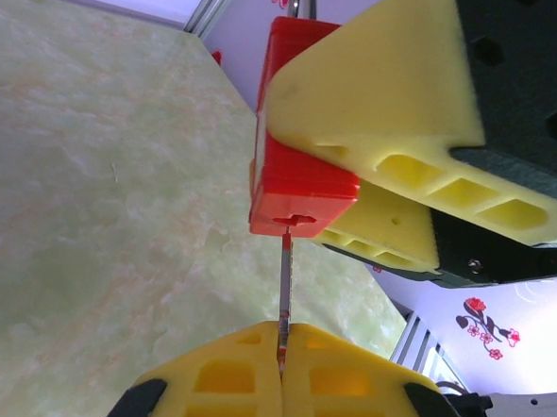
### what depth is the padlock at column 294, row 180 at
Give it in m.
0.076 m.

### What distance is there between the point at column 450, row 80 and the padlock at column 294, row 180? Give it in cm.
3.3 cm.

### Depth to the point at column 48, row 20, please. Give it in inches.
19.4 in.

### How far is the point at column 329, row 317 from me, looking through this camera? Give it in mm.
530 mm.

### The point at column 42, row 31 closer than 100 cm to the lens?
Yes.

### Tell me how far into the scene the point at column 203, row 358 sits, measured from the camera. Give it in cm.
7.2 cm.

